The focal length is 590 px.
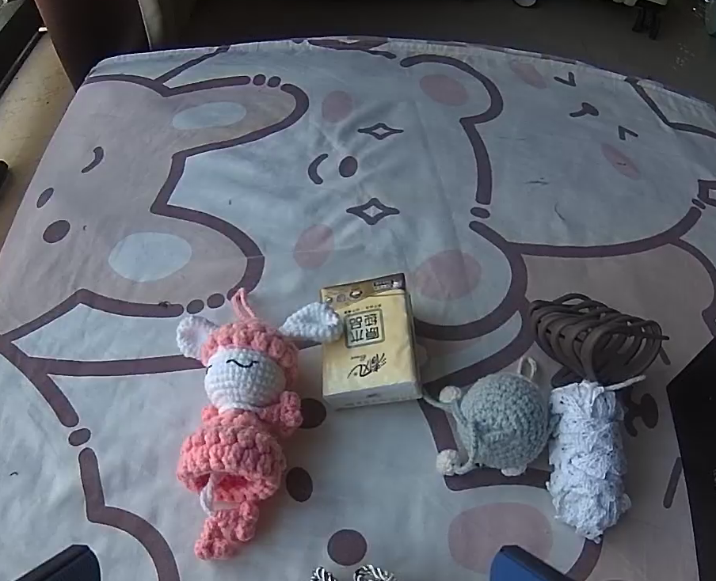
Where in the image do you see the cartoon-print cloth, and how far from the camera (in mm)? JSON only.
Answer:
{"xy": [376, 185], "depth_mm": 461}

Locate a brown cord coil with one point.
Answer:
[594, 332]

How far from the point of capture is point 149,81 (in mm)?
552

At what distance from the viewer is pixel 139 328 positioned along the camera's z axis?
380 millimetres

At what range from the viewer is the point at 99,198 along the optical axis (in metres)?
0.46

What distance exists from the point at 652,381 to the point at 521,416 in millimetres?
143

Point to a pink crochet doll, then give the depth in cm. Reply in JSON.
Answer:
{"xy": [238, 415], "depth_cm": 30.6}

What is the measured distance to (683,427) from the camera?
340mm

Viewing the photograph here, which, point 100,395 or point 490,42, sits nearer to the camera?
point 100,395

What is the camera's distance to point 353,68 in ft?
1.83

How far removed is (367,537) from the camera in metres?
0.30

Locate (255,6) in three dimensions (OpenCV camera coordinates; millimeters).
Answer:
(-170, -531, 989)

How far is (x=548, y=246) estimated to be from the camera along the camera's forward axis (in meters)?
0.43

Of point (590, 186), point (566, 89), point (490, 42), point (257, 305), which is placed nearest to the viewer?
point (257, 305)

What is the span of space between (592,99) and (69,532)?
1.984 feet

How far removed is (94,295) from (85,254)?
0.04 metres

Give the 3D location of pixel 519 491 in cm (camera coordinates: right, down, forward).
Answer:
(9.7, 11.3, 32.1)

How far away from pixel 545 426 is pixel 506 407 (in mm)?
26

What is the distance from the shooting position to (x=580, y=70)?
1.914 feet

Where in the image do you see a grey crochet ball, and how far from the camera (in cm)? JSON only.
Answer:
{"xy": [503, 427], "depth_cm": 29.5}

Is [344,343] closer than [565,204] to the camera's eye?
Yes

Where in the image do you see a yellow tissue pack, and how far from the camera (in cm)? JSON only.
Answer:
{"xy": [368, 343], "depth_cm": 33.9}

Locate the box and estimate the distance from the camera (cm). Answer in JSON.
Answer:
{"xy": [701, 462], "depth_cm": 31.5}
